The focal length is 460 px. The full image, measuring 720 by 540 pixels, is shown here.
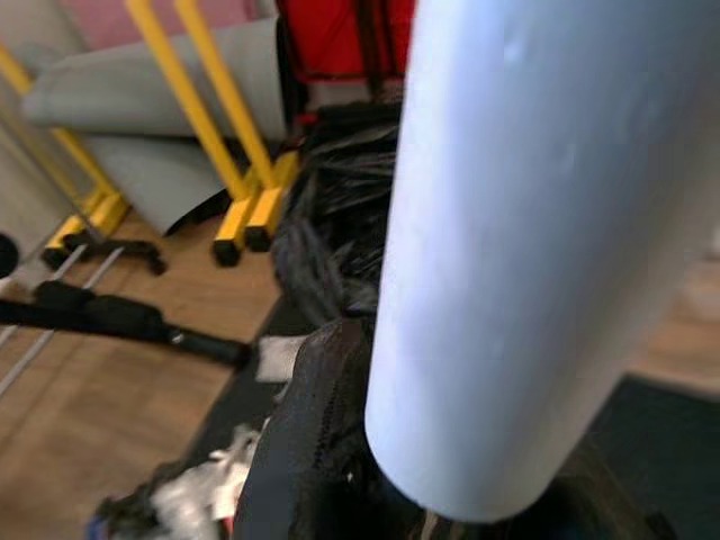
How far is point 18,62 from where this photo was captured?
104.1cm

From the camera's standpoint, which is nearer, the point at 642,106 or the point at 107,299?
the point at 642,106

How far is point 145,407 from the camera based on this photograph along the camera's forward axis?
888 mm

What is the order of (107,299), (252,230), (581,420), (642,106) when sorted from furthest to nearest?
1. (252,230)
2. (107,299)
3. (581,420)
4. (642,106)

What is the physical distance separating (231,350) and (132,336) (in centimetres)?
17.5

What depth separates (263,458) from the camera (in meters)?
0.07

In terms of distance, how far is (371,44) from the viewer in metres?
0.97

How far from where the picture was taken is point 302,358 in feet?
0.25

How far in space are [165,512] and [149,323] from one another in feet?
0.99

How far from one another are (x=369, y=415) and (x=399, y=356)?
0.53 inches

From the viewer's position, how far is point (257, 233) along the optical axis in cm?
105.4

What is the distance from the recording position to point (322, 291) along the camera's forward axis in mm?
701

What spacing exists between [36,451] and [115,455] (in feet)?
0.57

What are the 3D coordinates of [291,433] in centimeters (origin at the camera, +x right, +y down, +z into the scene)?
(-1.0, 2.4, 6.5)

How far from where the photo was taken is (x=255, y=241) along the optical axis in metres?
1.06

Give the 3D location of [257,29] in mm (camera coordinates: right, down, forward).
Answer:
(-220, -498, 969)

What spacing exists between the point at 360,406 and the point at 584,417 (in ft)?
0.10

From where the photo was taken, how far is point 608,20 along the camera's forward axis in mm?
38

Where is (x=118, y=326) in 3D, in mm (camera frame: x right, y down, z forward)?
(-405, 107, 762)

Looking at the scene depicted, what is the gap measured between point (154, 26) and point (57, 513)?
0.90 m

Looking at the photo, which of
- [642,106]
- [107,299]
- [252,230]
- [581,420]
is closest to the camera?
[642,106]

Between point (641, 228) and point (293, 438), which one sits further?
point (293, 438)

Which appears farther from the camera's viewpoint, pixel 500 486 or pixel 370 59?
pixel 370 59
